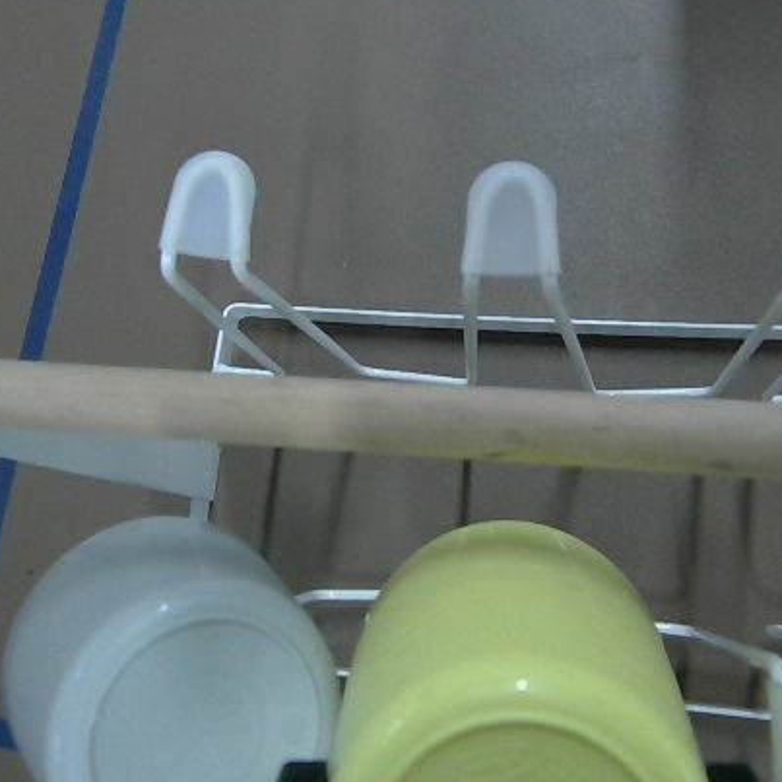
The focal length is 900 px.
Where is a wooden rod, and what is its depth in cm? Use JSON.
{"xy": [486, 423], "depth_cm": 16.0}
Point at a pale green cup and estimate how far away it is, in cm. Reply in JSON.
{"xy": [511, 660], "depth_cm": 13.8}
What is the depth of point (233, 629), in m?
0.175
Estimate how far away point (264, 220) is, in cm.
37.2
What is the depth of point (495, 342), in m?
0.344
